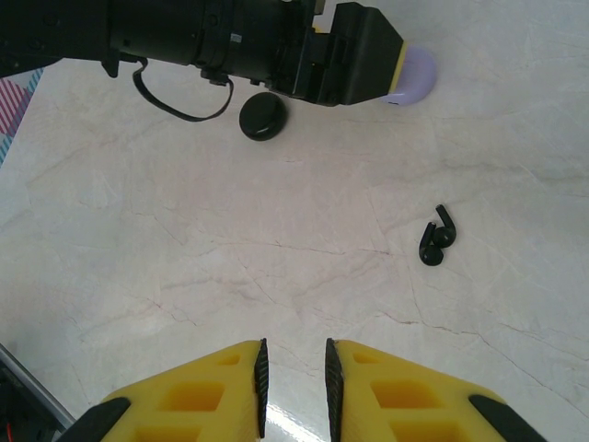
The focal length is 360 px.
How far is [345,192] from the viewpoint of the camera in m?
0.31

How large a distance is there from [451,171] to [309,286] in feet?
0.48

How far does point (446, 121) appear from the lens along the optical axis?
28.8cm

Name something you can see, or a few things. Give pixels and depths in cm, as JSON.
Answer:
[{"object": "black earbud", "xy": [437, 237], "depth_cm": 26.5}, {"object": "table", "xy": [184, 258], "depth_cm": 37.2}, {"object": "lavender puck", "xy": [416, 74], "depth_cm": 29.0}, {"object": "black puck", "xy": [263, 117], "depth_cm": 34.4}]

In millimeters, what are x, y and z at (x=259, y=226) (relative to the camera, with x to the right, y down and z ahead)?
(-28, 4, 341)

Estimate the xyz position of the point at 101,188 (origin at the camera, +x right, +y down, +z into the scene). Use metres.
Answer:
(-0.239, -0.043, 0.456)

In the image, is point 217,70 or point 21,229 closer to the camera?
point 217,70

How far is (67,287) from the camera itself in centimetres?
44.1

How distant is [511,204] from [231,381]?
25.5 cm

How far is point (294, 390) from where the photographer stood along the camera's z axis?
29.2 centimetres

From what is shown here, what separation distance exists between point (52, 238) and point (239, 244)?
0.30 m

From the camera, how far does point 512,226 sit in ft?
0.83

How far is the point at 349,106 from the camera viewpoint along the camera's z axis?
33.0 centimetres

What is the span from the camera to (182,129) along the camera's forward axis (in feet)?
1.37

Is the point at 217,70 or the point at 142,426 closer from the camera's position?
the point at 142,426

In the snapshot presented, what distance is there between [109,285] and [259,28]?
1.069ft

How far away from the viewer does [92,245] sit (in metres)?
0.44

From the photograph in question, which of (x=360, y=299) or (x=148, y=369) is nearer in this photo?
(x=360, y=299)
